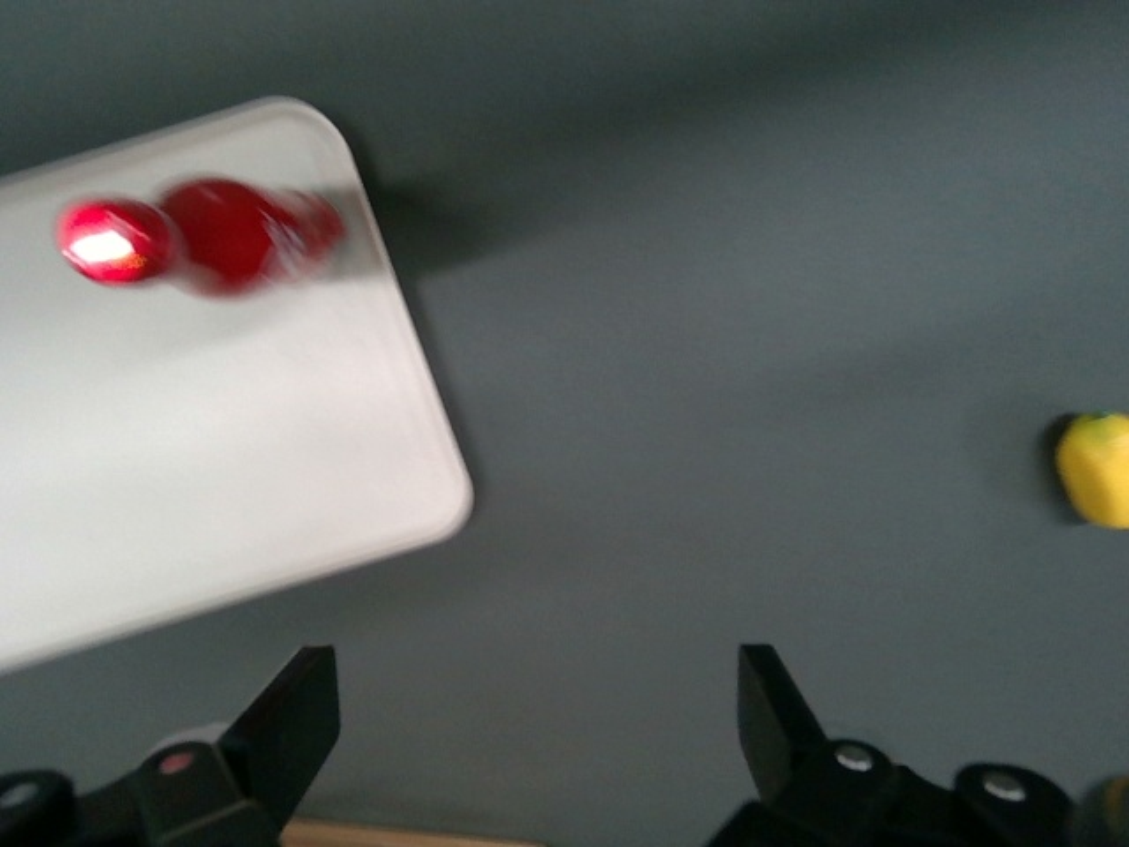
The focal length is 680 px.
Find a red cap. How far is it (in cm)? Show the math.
Pixel: (119, 242)
Edge pixels: (115, 200), (115, 284)
Size in the image = 284 - 200 = 84 px
True size ≈ 2.7 cm
Distance = focal length × true size / size in the image = 680 × 2.7 / 84 = 21.9 cm
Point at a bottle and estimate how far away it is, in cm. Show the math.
Pixel: (230, 237)
Edge pixels: (200, 179), (200, 290)
Size in the image = 290 - 179 = 111 px
True size ≈ 4.4 cm
Distance = focal length × true size / size in the image = 680 × 4.4 / 111 = 27.0 cm
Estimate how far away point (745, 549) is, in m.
0.452
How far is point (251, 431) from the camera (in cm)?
41.0
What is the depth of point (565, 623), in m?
0.456
